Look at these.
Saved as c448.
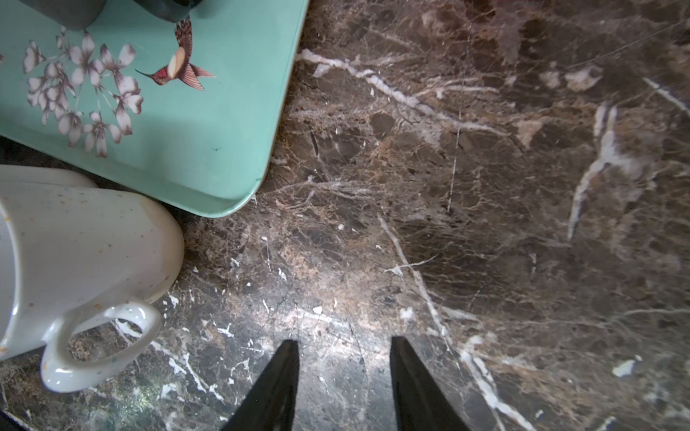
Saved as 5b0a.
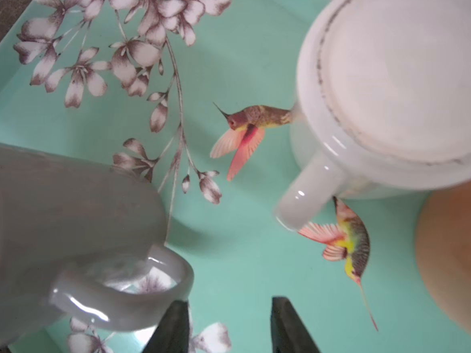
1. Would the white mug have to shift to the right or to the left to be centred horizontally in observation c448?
right
